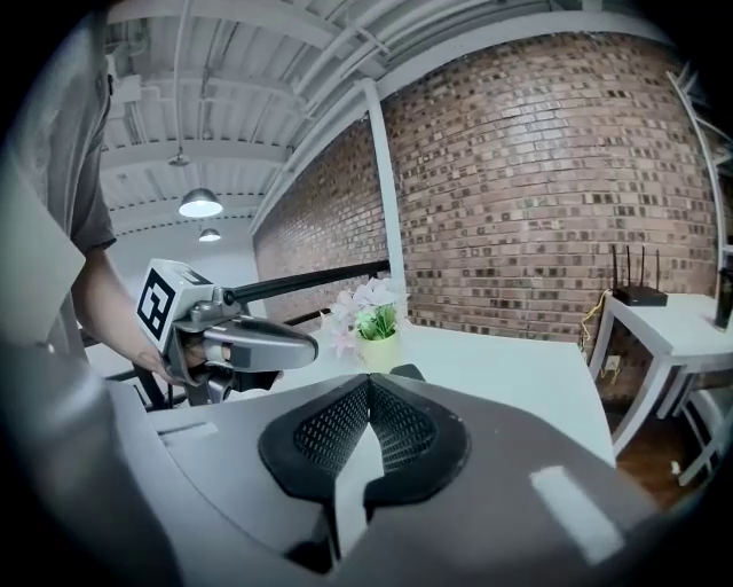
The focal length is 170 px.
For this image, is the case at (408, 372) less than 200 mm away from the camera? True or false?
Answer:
False
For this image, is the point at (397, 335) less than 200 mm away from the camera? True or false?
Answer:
False
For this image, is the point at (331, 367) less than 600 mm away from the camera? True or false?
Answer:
True
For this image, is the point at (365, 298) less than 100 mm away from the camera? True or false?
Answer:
False
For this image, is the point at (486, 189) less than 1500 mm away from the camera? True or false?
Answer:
True
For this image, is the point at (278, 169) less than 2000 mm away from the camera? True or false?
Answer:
False
